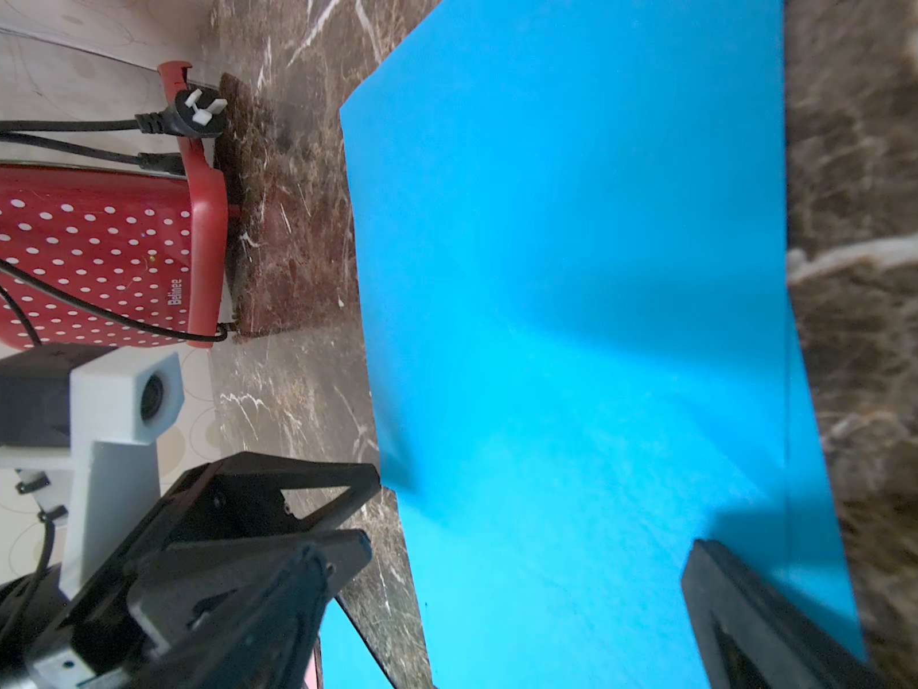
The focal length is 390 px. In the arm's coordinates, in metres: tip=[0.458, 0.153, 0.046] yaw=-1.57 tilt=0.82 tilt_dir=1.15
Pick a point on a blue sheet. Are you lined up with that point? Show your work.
Blue sheet: at (594, 414)
Spot straight below the gripper: (584, 505)
Gap right in the picture ≈ 0.002 m
Gap up in the picture ≈ 0.028 m
Picture right, in the arm's axes = (cos(yaw), sin(yaw)) = (cos(-1.57), sin(-1.57)) = (0.001, -1.000)
Picture up, in the arm's axes = (-sin(yaw), cos(yaw)) = (1.000, 0.001)
Move = gap right · picture right + gap up · picture up = 0.002 · (0.001, -1.000) + 0.028 · (1.000, 0.001) = (0.028, -0.002) m
New position = tip + move = (0.458, 0.153) + (0.028, -0.002) = (0.486, 0.151) m
Distance to move = √(0.028² + (-0.002)²) = 0.028 m
Lined up (within 0.02 m)? 0.028 ≥ 0.02, so no
